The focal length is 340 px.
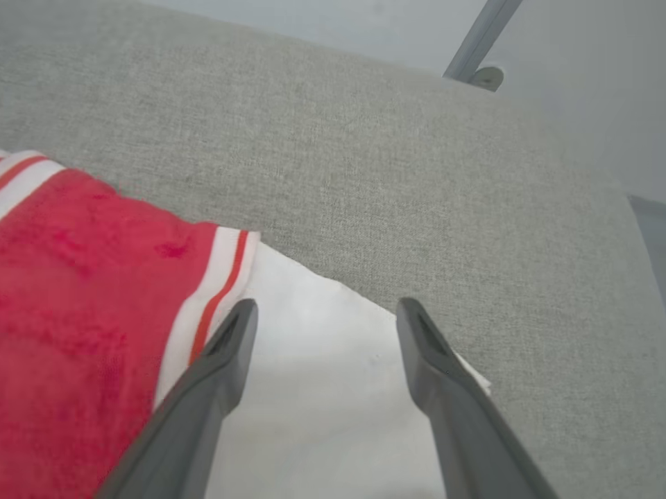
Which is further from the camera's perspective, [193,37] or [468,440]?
[193,37]

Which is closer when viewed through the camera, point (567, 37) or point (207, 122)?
point (207, 122)

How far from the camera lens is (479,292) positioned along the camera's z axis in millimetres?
175

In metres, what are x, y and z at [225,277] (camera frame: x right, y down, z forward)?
(-0.038, 0.010, 0.119)

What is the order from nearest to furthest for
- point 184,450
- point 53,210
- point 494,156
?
point 184,450
point 53,210
point 494,156

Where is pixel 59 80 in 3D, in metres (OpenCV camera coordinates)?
(-0.141, -0.087, 0.164)

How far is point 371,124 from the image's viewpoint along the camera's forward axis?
7.96 inches

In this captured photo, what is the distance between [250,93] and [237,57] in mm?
31

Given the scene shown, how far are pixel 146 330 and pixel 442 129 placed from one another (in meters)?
0.20

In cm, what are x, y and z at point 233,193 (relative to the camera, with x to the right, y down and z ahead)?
(-4.7, -2.7, 16.0)

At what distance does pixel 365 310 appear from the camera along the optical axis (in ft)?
0.45

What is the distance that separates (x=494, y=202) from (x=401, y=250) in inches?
2.89

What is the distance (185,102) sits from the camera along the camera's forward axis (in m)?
0.18

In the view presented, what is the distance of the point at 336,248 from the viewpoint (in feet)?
0.53

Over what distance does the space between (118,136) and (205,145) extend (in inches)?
1.60

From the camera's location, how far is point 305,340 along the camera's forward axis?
0.408ft

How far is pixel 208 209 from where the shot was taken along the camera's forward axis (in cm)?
15.3

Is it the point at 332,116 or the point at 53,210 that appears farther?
the point at 332,116

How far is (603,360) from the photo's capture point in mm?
181

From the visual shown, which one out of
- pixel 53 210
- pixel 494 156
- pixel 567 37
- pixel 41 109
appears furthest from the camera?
pixel 567 37

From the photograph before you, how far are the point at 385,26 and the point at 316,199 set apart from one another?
26.3cm

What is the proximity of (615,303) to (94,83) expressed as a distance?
31.2 centimetres

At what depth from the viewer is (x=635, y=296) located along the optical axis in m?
0.21
